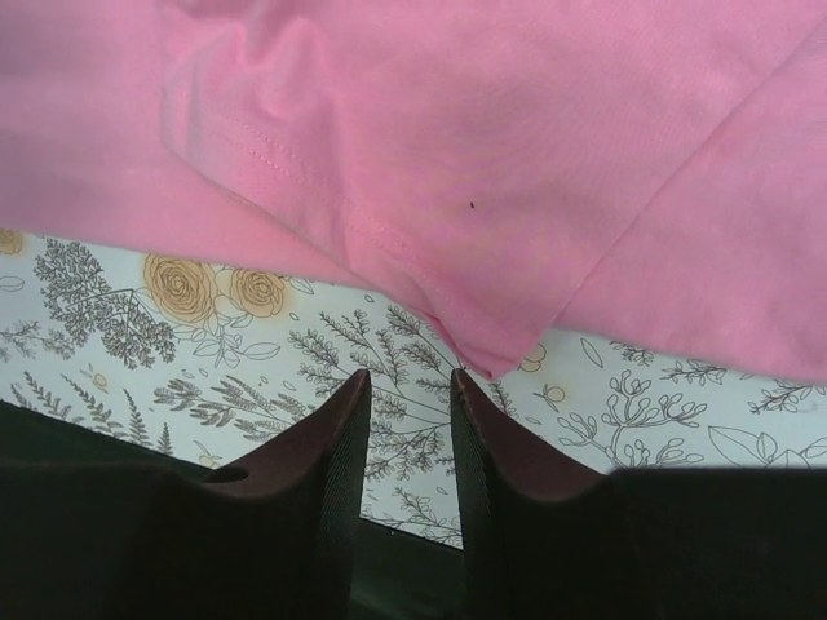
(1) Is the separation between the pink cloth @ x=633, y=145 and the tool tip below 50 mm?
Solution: no
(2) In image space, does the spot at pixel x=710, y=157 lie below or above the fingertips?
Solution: above
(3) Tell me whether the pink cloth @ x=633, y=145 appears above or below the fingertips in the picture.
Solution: above
